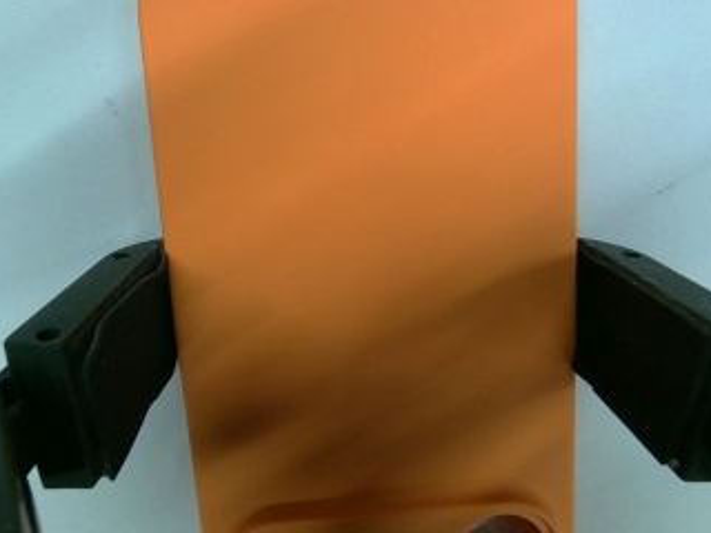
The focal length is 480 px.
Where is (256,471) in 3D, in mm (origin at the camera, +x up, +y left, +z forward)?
(-38, 18, 88)

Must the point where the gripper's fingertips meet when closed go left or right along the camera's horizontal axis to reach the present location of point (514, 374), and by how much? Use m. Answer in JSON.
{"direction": "right", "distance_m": 0.027}

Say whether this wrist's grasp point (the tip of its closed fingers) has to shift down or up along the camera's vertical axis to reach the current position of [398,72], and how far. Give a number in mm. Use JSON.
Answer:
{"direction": "up", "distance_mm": 27}

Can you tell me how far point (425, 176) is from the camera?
0.080m

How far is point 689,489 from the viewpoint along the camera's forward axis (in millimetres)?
113

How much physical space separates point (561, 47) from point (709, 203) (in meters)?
0.052

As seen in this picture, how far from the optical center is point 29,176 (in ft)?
0.307

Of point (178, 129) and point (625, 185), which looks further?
point (625, 185)

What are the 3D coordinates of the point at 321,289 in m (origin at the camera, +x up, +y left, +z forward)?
(-0.004, 0.006, 0.083)

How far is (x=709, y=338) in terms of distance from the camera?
6.3cm

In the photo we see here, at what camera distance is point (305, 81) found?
3.04 inches

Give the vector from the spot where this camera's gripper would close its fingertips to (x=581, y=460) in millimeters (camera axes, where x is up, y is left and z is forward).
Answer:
(-48, -50, 2)

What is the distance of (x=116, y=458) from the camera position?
0.225 ft

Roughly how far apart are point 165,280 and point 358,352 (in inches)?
1.40

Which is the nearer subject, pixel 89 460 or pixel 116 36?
pixel 89 460

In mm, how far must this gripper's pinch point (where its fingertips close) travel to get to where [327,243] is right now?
27

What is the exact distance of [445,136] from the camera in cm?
7.9

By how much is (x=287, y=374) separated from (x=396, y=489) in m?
0.030

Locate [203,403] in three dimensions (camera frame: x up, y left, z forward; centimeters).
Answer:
(-2.5, 2.8, 8.6)

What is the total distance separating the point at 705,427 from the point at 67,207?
0.114 meters

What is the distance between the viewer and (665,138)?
0.099 meters

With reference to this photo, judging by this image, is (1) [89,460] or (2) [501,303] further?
(2) [501,303]

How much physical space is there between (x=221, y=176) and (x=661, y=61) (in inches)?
3.49

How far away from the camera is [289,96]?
0.254 ft

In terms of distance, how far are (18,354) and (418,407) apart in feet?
0.206
